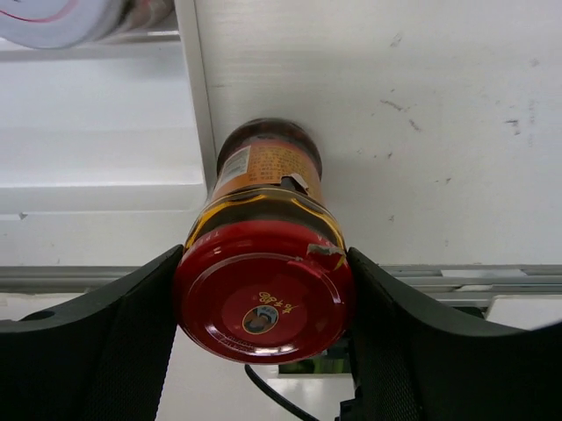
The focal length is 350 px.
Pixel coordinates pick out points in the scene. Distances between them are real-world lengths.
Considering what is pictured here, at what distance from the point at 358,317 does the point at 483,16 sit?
19.5 cm

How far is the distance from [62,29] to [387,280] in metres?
0.14

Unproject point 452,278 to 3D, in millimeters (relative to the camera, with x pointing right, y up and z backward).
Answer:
(166, -61, -330)

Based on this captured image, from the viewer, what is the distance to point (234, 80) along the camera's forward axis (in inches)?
8.69

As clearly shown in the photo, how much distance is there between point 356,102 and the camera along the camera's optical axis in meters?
0.23

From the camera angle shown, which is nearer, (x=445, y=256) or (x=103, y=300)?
(x=103, y=300)

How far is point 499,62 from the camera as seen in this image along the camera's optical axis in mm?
211

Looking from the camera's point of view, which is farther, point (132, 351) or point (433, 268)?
point (433, 268)

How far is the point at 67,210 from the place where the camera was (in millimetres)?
252

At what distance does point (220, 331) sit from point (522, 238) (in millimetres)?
279

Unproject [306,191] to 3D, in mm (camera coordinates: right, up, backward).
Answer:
(10, 10, -143)

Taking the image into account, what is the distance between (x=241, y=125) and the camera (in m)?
0.22

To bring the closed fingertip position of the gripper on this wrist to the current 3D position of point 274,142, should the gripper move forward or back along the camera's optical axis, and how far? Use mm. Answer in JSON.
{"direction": "forward", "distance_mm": 36}

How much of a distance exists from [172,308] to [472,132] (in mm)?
225

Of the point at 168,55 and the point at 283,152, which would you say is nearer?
the point at 283,152

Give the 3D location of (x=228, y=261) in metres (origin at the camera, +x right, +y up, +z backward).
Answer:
(-0.016, -0.014, -0.103)

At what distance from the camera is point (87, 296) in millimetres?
91

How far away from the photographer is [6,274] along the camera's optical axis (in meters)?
0.32

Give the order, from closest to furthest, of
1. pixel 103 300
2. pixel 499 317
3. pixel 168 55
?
pixel 103 300
pixel 168 55
pixel 499 317

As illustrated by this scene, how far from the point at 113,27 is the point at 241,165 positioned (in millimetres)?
73

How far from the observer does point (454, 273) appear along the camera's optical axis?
1.048 ft

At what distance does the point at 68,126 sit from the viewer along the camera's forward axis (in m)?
0.24

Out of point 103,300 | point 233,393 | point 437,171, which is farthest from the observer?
point 233,393

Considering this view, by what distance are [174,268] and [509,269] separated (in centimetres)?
30.6

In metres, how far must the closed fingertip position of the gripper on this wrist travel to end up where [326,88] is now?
0.13

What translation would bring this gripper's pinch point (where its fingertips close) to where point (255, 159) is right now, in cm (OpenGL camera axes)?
(-0.6, 4.3, -1.2)

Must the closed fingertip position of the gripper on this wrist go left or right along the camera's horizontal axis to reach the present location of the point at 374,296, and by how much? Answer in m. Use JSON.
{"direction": "right", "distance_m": 0.032}
